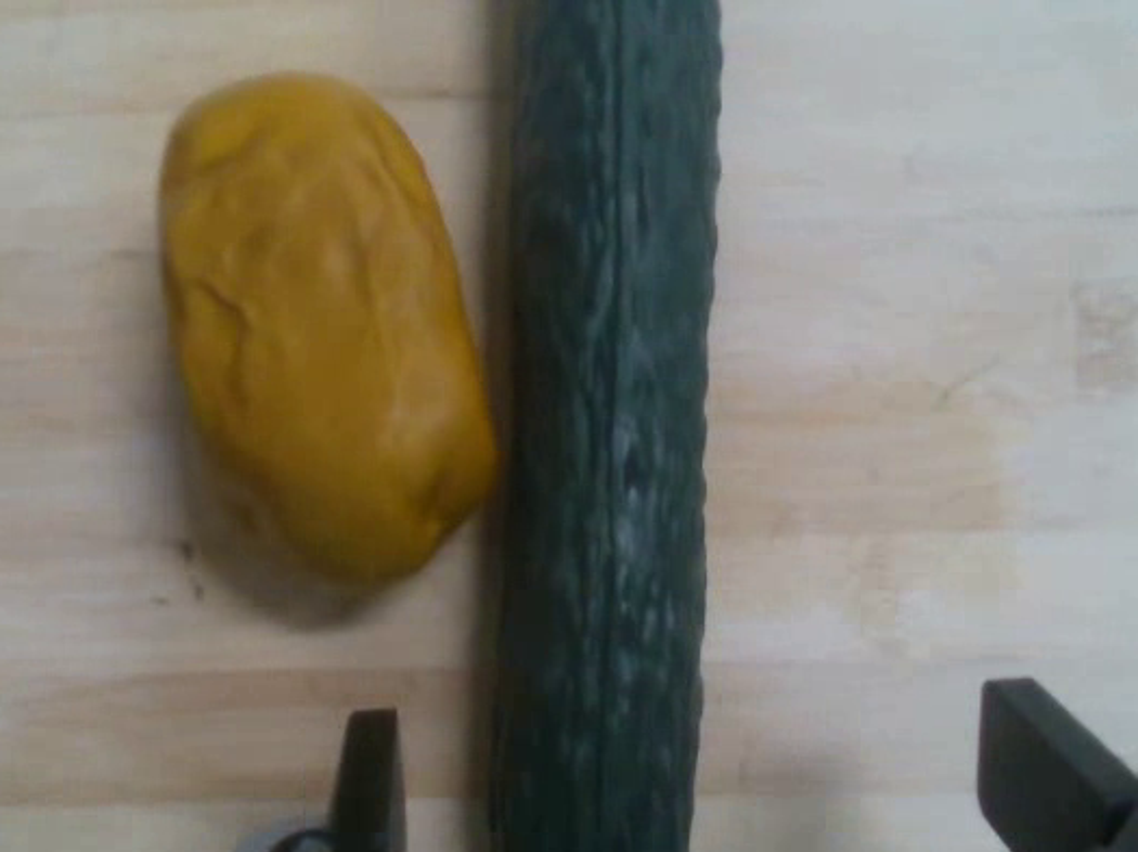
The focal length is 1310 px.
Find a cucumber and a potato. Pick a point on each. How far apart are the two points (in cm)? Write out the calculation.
Cucumber: pixel (601, 499), depth: about 21.6 cm
Potato: pixel (319, 326), depth: about 20.7 cm
Difference across the image: about 5.3 cm
Depth difference = 21.6 - 20.7 = 0.9 cm
Total distance = sqrt(difference across the image^2 + depth difference^2) = sqrt(5.3^2 + 0.9^2) = 5.4 cm
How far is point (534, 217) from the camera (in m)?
0.231
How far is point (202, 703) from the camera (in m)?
0.249
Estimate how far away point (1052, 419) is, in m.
0.249
